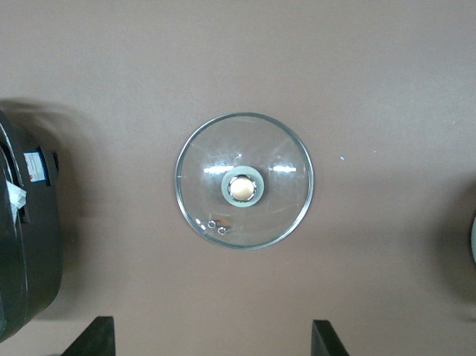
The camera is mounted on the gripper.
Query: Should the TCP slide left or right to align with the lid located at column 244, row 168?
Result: Right, as far as I can tell.
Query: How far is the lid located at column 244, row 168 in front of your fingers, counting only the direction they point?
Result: 39.7 cm or so.
